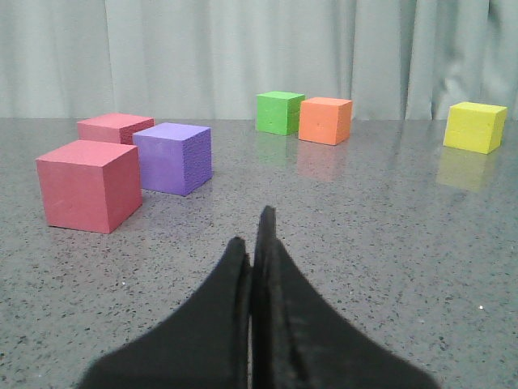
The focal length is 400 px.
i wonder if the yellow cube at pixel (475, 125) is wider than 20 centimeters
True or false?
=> False.
